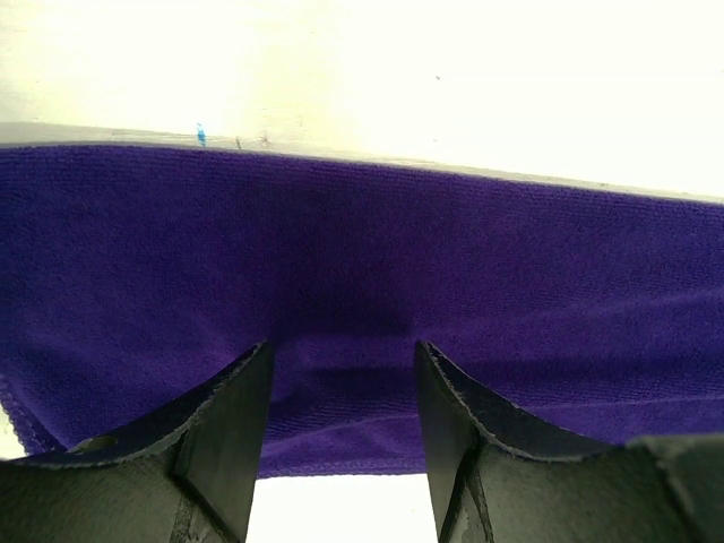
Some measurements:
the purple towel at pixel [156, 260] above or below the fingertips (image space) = above
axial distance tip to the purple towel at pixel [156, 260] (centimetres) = 1.4
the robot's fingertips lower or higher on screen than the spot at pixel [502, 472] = higher
